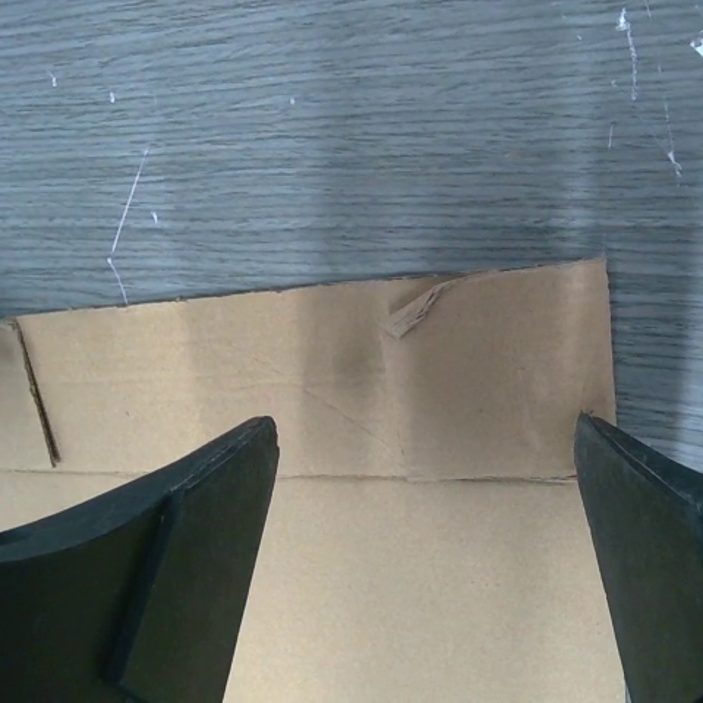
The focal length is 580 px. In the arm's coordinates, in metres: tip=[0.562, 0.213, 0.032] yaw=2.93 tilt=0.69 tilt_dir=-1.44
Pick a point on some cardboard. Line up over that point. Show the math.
Cardboard: pixel (8, 438)
Spot straight below the gripper: (434, 409)
Gap right in the picture: about -0.167 m
Gap up in the picture: about -0.028 m
Picture right, in the arm's axes = (cos(yaw), sin(yaw)) = (cos(2.93), sin(2.93)) = (-0.978, 0.210)
Picture up, in the arm's axes = (-sin(yaw), cos(yaw)) = (-0.210, -0.978)
Move = gap right * picture right + gap up * picture up = -0.167 * (-0.978, 0.210) + (-0.028) * (-0.210, -0.978) = (0.169, -0.008) m
Target = tip + move = (0.562, 0.213) + (0.169, -0.008) = (0.731, 0.205) m
Length of the move = sqrt(0.169^2 + (-0.008)^2) = 0.169 m
Lined up before moving (within 0.02 m)? 0.169 >= 0.02, so no
